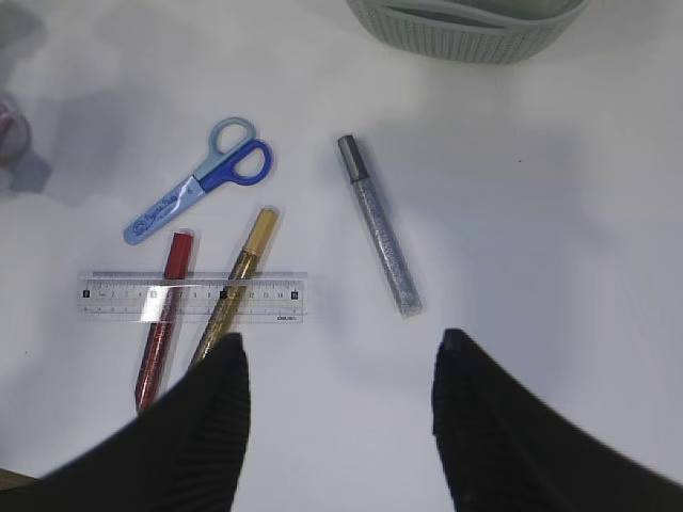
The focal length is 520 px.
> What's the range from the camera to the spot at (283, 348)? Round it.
Approximately 14 inches.
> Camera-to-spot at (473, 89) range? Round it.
Approximately 14 inches.
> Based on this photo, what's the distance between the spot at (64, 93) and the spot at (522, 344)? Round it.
Approximately 15 inches.
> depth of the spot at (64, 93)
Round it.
Approximately 16 inches.
